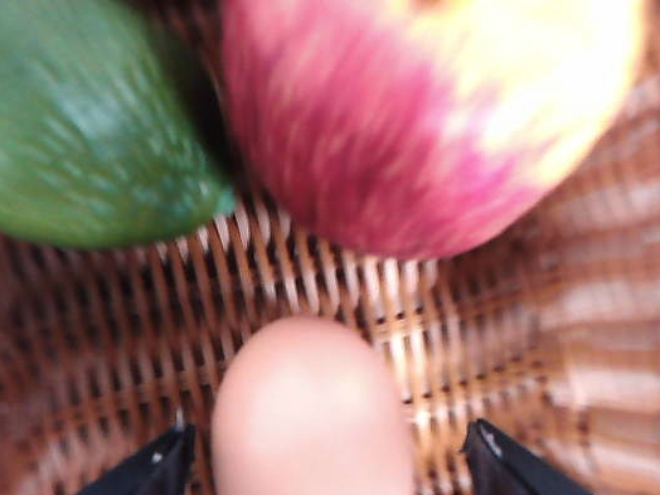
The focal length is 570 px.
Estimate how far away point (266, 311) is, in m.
0.149
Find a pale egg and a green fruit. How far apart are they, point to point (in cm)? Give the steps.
Pale egg: at (314, 460), depth ≈ 11.0 cm
Green fruit: at (57, 120), depth ≈ 9.5 cm
Offset in the image plane ≈ 7.3 cm
Depth offset = 11.0 − 9.5 = 1.5 cm
Total distance = √(offset in the image plane² + depth offset²) = √(7.3² + 1.5²) = 7.5 cm
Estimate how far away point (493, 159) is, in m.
0.084
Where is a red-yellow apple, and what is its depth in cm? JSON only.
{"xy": [421, 113], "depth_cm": 7.9}
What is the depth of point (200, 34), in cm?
14.6
